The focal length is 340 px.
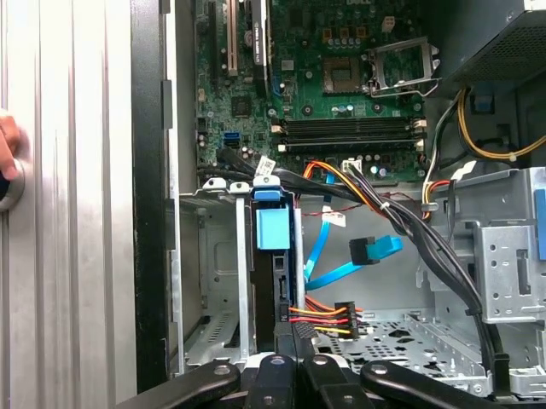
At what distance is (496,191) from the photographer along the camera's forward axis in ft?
0.811

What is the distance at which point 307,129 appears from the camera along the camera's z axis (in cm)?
35.7

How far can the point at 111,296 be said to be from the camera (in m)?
0.377

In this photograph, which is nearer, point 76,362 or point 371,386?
point 371,386

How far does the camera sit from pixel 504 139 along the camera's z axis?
1.207 feet

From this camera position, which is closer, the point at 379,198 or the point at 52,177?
the point at 379,198

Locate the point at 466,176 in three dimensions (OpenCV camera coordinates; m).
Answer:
(0.165, -0.027, 0.284)

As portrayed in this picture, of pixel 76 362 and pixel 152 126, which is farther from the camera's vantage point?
pixel 76 362

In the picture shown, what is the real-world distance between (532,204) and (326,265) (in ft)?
0.672

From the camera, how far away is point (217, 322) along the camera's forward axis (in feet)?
1.076

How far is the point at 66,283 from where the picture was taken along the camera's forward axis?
37.9cm

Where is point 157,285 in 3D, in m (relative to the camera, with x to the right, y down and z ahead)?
(-0.068, 0.047, 0.203)

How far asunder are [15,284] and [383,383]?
16.93 inches

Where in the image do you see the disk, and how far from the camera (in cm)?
(275, 229), 22.0 cm

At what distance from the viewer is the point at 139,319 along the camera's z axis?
20.2 centimetres

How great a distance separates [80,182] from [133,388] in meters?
0.240

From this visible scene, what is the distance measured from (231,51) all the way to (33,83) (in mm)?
240

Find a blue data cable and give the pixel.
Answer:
(369, 251)

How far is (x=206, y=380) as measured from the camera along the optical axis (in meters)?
0.100
